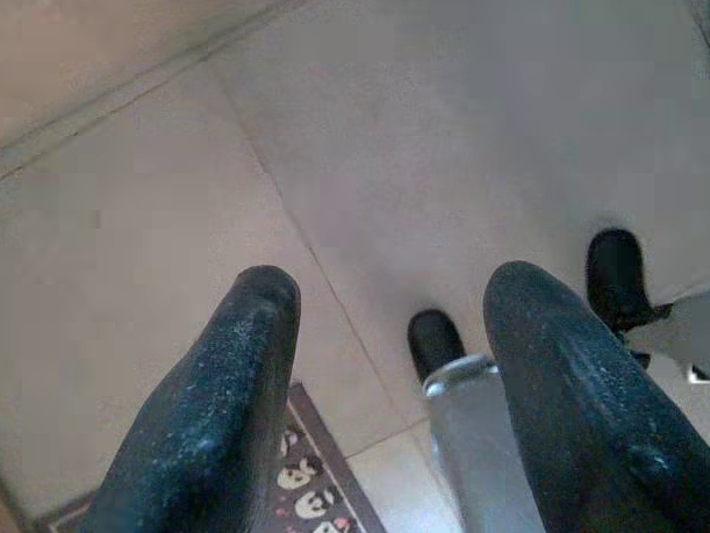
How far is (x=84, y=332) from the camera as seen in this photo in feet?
2.144

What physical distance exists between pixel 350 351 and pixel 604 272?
35.7 centimetres

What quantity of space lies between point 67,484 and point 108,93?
546mm

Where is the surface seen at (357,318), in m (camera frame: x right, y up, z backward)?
(0.003, -0.071, -0.640)

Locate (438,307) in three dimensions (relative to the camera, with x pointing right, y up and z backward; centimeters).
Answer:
(11.2, -5.5, -63.4)

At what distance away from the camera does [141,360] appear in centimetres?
65.4

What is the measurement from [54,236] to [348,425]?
0.479 m

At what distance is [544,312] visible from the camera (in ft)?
0.250

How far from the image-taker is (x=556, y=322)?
73mm

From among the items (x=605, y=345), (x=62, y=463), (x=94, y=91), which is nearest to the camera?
(x=605, y=345)

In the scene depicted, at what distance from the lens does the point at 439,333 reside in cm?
62.4

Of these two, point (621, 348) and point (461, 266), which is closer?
point (621, 348)

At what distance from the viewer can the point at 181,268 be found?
0.642 meters

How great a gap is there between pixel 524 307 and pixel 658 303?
666 mm

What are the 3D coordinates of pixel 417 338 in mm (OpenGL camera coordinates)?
(83, -96, -628)

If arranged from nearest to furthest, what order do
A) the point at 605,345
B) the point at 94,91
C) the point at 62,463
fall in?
the point at 605,345, the point at 94,91, the point at 62,463

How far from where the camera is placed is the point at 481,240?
62.5 cm

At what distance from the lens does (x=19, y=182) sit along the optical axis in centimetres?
63.3

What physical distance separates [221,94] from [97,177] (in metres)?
0.202

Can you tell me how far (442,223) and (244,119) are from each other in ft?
0.970

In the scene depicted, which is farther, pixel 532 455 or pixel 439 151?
pixel 439 151

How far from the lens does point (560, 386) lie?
0.067 m

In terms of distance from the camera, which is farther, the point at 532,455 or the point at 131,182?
the point at 131,182
